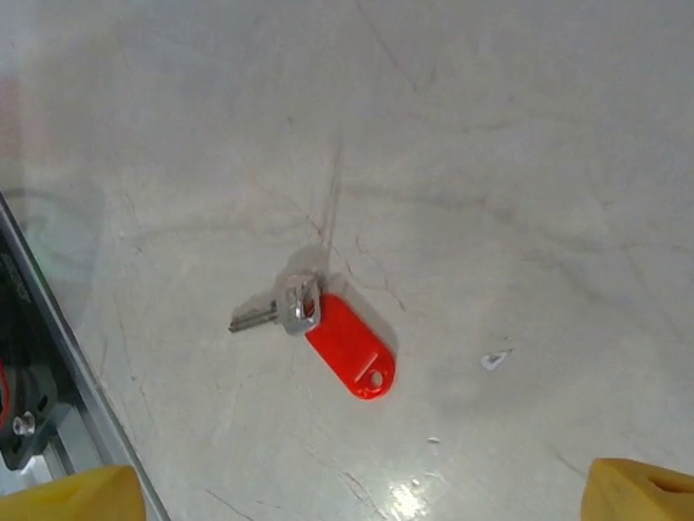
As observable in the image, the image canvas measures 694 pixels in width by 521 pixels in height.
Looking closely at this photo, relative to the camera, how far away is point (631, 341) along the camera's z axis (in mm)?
162

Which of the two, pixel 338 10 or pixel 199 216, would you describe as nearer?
pixel 338 10

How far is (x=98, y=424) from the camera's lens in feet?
0.98

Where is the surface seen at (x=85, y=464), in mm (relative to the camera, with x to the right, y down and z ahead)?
(-142, 111, 300)

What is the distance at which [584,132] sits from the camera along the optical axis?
179mm

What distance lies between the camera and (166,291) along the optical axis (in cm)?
28.2

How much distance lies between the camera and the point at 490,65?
0.20 metres

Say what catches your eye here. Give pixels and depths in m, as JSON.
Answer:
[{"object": "key", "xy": [324, 331], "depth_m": 0.220}]

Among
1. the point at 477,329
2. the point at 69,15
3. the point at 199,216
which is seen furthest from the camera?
the point at 69,15

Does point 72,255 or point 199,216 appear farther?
point 72,255

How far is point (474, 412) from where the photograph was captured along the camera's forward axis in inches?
7.30

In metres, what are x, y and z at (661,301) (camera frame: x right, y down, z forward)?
(0.091, 0.012, 0.160)

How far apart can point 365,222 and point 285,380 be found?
2.87 inches

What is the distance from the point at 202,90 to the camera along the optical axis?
289mm

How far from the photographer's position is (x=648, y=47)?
0.17m

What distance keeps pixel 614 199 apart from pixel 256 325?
149mm

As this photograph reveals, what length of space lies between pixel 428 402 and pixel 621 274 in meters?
0.08
